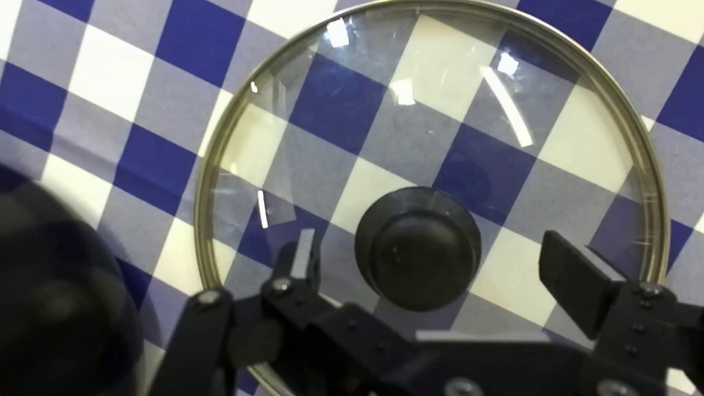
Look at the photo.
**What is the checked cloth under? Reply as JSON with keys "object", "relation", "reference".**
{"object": "checked cloth", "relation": "under", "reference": "glass lid"}

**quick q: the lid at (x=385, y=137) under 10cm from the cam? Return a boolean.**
false

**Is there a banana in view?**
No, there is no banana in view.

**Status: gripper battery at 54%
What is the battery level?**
The gripper battery is at 54%.

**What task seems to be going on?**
Picking up a glass lid

